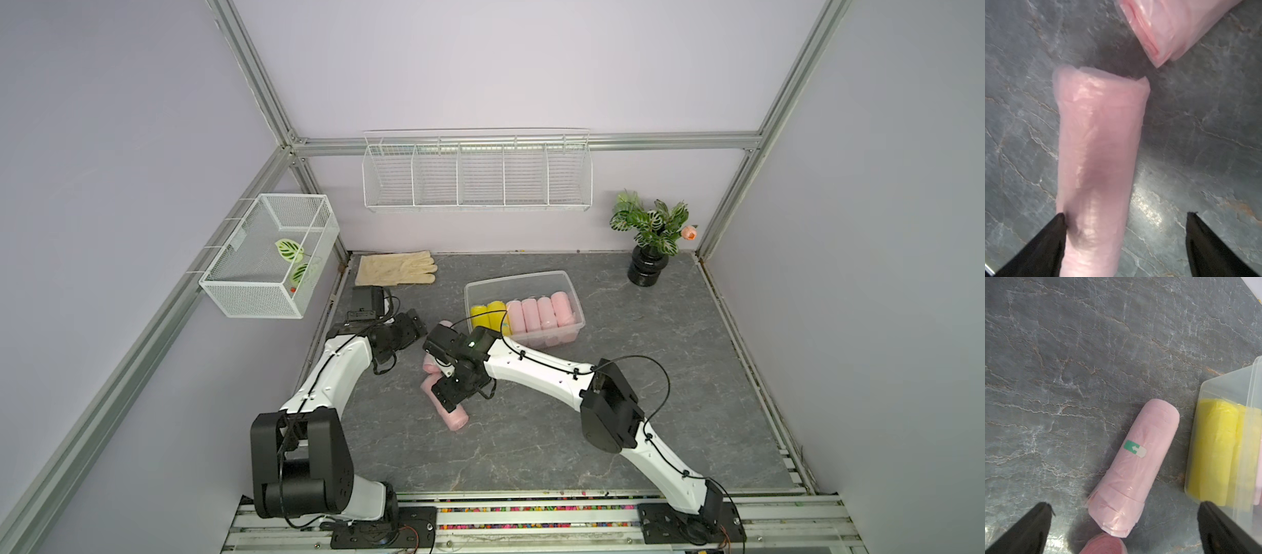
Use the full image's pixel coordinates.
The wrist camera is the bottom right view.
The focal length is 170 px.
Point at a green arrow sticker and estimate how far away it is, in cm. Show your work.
Pixel: (1135, 448)
Edges: (1125, 443), (1145, 454)
Size in the image = √((1145 − 1125)² + (454 − 443)²) = 23 px
Real size ≈ 2.6 cm
Distance from the camera = focal length × real size ÷ size in the image = 170 × 2.6 ÷ 23 = 19.2 cm
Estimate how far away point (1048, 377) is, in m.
0.182
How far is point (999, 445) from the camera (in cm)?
16.4
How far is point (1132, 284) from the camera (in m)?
0.225
